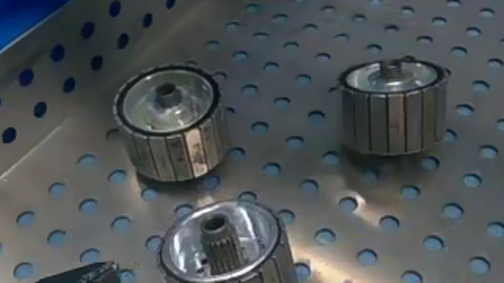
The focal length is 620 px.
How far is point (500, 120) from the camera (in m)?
0.262
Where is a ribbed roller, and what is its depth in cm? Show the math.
Position in the image: (393, 98)
Edge pixels: (343, 106), (445, 106)
Size in pixels = 445 − 343 = 102 px
Real size ≈ 3.8 cm
Depth = focal length × real size ÷ size in pixels = 620 × 3.8 ÷ 102 = 23.1 cm
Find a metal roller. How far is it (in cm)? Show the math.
Position in the image: (168, 110)
Edge pixels: (157, 67), (189, 179)
Size in pixels = √((189 − 157)² + (179 − 67)²) = 116 px
Real size ≈ 4.7 cm
Depth = focal length × real size ÷ size in pixels = 620 × 4.7 ÷ 116 = 25.1 cm
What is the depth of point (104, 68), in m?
0.287
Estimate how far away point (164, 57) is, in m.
0.302
